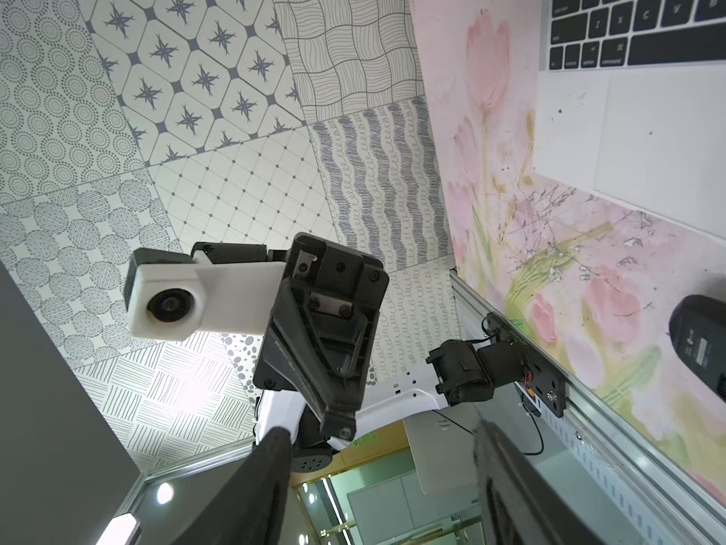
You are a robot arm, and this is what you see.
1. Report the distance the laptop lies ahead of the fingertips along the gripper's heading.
152 mm.
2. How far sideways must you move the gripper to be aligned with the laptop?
Right 186 mm.
